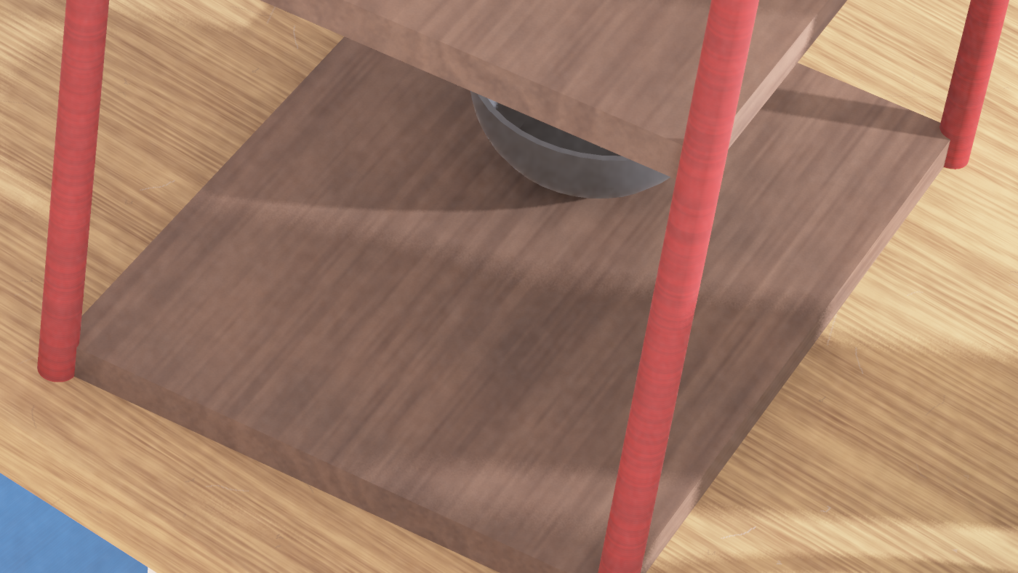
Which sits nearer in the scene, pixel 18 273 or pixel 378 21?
pixel 378 21

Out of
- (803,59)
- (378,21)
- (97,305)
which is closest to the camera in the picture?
(378,21)

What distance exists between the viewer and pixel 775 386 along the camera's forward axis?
73.94 inches

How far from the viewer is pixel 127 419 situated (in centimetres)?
182.8

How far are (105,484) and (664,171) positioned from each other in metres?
0.295

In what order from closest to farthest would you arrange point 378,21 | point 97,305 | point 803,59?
point 378,21
point 97,305
point 803,59

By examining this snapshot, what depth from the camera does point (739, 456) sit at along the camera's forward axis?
1.856m

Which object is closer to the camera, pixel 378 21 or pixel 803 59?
pixel 378 21

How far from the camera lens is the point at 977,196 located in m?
1.997

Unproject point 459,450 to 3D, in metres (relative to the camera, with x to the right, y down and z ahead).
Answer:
(-0.020, 0.065, 1.815)

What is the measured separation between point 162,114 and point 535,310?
0.199 m

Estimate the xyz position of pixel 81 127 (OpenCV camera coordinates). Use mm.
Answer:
(-163, -60, 1750)

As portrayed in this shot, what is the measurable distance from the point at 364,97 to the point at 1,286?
0.190m

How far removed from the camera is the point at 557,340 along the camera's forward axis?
1.870 meters

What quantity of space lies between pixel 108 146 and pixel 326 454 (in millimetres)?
215

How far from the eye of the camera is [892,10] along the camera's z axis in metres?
2.087

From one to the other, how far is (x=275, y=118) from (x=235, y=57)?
0.205 feet

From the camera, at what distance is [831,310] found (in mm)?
1917

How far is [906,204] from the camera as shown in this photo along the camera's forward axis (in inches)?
77.53

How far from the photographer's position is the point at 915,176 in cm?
197.7

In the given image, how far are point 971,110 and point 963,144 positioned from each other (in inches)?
0.75

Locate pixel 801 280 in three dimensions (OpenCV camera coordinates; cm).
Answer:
(12.2, -0.3, 191.7)

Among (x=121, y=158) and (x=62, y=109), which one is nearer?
(x=62, y=109)
